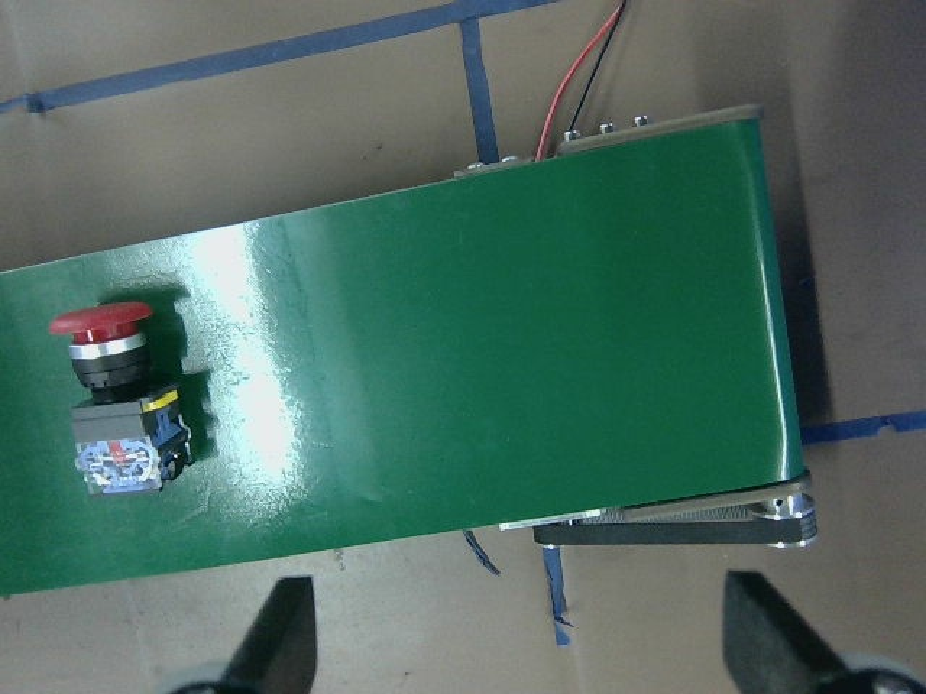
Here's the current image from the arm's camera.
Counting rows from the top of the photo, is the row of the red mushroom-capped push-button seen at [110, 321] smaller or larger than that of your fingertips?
Smaller

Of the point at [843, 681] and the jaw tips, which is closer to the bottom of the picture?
The point at [843, 681]

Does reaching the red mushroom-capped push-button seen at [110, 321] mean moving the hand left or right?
Left

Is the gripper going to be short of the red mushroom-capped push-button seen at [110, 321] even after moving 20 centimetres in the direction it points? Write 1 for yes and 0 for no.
0

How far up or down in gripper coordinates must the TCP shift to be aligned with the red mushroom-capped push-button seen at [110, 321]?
5.4 centimetres up

